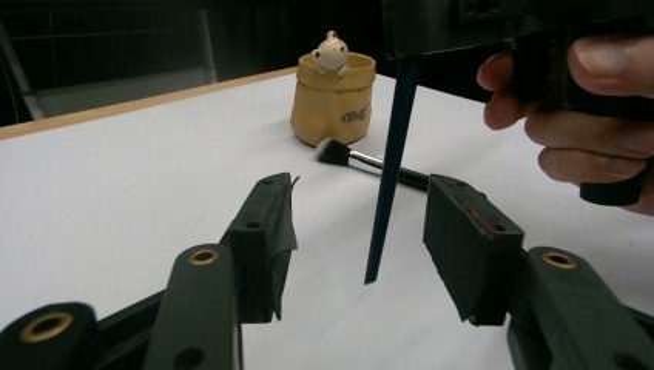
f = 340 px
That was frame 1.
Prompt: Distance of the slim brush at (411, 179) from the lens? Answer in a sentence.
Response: Measured from the camera, the slim brush at (411, 179) is 11.1 inches away.

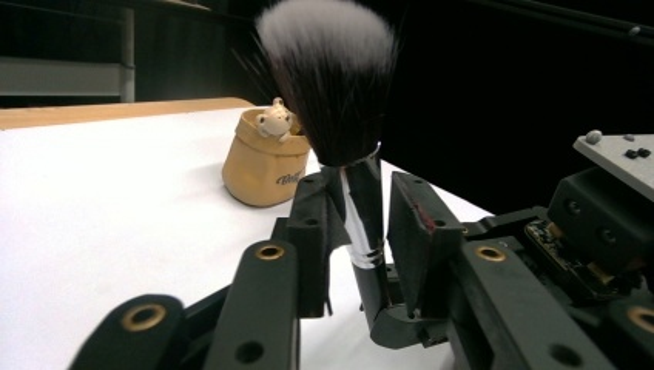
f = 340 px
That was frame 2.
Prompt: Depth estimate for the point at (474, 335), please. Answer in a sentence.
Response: The depth of the point at (474, 335) is 2.6 inches.

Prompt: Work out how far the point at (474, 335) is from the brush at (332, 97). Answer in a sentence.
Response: Measured in 3D, the distance from the point at (474, 335) to the brush at (332, 97) is 2.3 inches.

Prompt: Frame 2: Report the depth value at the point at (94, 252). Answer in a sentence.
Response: In camera coordinates, the point at (94, 252) has a depth of 9.2 inches.

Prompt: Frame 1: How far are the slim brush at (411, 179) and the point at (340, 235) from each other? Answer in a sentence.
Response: The 3D distance between the slim brush at (411, 179) and the point at (340, 235) comes to 3.5 inches.

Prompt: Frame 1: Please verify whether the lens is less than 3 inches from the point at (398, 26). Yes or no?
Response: no

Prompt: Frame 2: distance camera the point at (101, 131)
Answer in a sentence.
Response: The point at (101, 131) sits 14.9 inches from the camera.

